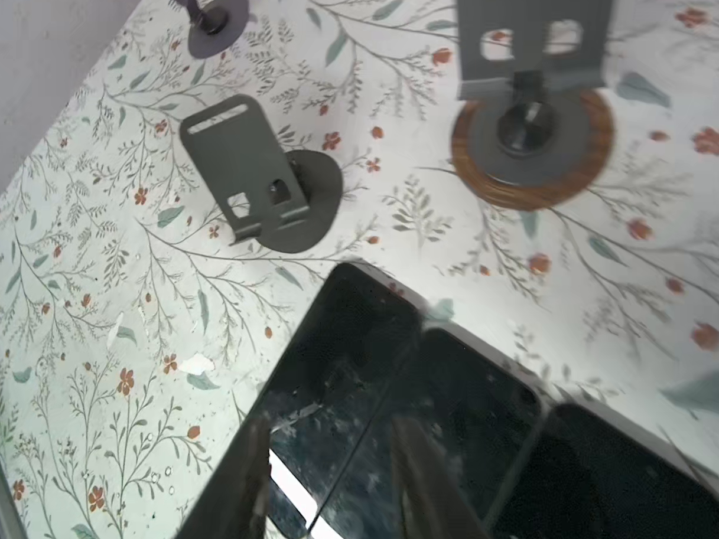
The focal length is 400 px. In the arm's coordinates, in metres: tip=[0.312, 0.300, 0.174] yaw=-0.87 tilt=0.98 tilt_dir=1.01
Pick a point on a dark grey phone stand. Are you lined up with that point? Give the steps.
Dark grey phone stand: pixel (252, 164)
Where the gripper would land if lowered straight down: (439, 426)
Offset right in the picture ≈ -0.086 m
Offset up in the picture ≈ 0.140 m
Picture right, in the arm's axes = (cos(yaw), sin(yaw)) = (cos(-0.87), sin(-0.87)) = (0.645, -0.764)
Picture up, in the arm's axes = (-sin(yaw), cos(yaw)) = (0.764, 0.645)
Move = offset right × picture right + offset up × picture up = -0.086 × (0.645, -0.764) + 0.140 × (0.764, 0.645) = (0.051, 0.156) m
Goal = tip + move = (0.312, 0.300) + (0.051, 0.156) = (0.363, 0.456) m
Distance to move = √(0.051² + 0.156²) = 0.164 m
Lined up (within 0.02 m)? 0.164 ≥ 0.02, so no
